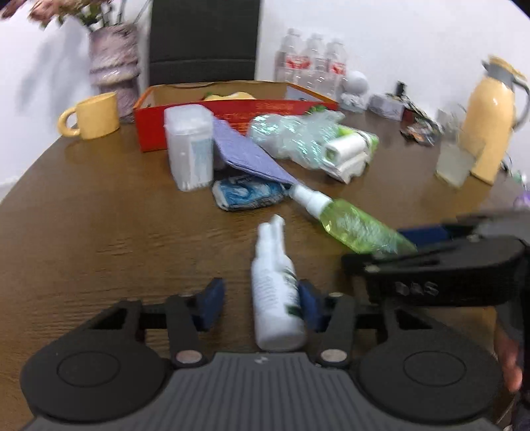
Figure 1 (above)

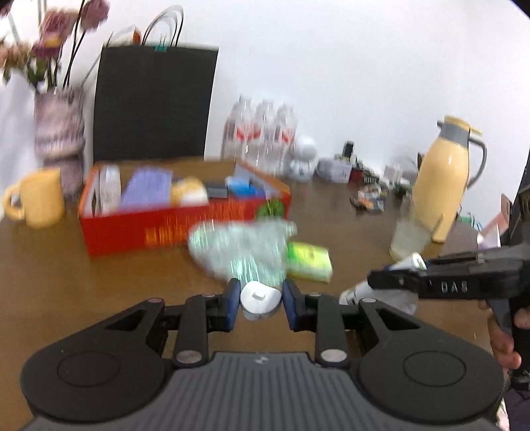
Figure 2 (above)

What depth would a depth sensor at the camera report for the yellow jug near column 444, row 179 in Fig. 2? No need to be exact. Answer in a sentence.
The distance between the lens and the yellow jug near column 444, row 179 in Fig. 2 is 0.45 m.
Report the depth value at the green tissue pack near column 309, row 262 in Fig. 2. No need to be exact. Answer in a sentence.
The distance from the camera to the green tissue pack near column 309, row 262 in Fig. 2 is 0.33 m.
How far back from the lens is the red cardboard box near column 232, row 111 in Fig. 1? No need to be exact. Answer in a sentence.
The red cardboard box near column 232, row 111 in Fig. 1 appears at a camera distance of 0.33 m.
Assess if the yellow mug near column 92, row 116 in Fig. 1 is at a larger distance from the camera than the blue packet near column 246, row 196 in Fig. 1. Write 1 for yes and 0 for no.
1
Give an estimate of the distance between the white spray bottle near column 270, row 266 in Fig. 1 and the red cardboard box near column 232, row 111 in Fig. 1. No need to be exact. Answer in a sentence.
Measured in 3D, the distance from the white spray bottle near column 270, row 266 in Fig. 1 to the red cardboard box near column 232, row 111 in Fig. 1 is 0.27 m.
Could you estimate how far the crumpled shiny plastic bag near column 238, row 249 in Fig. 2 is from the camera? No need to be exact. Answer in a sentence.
The range from the camera to the crumpled shiny plastic bag near column 238, row 249 in Fig. 2 is 0.30 m.
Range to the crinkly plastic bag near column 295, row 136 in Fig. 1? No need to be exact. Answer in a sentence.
The range from the camera to the crinkly plastic bag near column 295, row 136 in Fig. 1 is 0.31 m.
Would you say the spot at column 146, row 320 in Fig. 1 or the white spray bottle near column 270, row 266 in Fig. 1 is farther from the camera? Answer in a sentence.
Between the spot at column 146, row 320 in Fig. 1 and the white spray bottle near column 270, row 266 in Fig. 1, the more distant from the lens is the white spray bottle near column 270, row 266 in Fig. 1.
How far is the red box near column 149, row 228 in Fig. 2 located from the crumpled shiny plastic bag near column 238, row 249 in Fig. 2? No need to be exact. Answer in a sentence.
distance from the red box near column 149, row 228 in Fig. 2 to the crumpled shiny plastic bag near column 238, row 249 in Fig. 2 is roughly 0.12 m
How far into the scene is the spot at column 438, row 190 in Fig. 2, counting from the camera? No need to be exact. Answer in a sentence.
From the lens, the spot at column 438, row 190 in Fig. 2 is about 0.47 m away.
